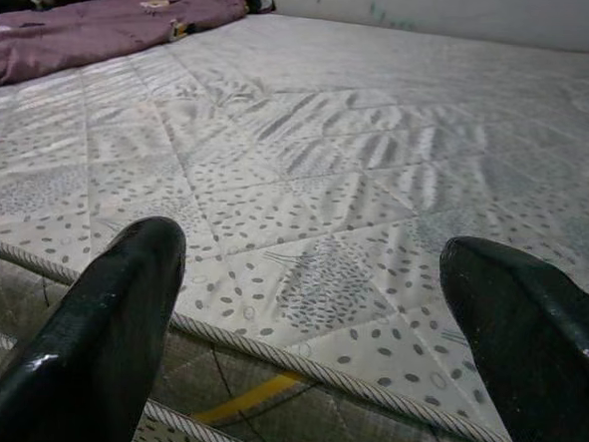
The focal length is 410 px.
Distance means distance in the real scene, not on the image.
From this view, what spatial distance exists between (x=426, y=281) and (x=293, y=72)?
23.88 inches

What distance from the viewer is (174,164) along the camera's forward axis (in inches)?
17.83

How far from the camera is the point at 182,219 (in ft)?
1.204

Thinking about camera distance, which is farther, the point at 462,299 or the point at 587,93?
the point at 587,93

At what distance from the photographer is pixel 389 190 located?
0.434 meters

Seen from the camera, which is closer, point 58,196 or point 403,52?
point 58,196

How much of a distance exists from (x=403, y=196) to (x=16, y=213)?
370 mm

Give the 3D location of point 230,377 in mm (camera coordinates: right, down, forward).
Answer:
(-41, 99, 256)

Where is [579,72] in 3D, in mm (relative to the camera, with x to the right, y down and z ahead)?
(687, -358, 981)

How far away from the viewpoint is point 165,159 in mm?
464

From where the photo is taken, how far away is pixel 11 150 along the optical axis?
0.465 meters

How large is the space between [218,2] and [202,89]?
2.590 ft

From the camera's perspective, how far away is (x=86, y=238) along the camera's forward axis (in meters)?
0.337

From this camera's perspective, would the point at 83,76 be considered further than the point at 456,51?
No

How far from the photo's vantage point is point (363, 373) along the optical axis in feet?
0.808

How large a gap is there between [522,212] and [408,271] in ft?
0.580

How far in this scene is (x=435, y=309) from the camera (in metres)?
0.292
